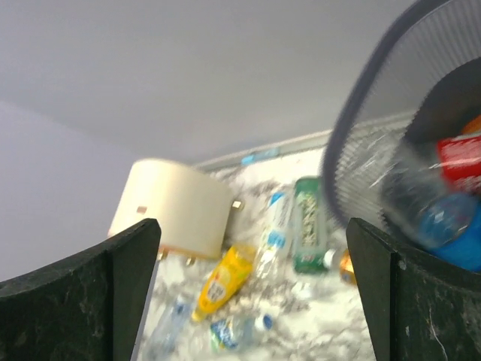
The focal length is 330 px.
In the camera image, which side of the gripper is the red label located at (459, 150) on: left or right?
right
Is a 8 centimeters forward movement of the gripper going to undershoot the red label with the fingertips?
yes
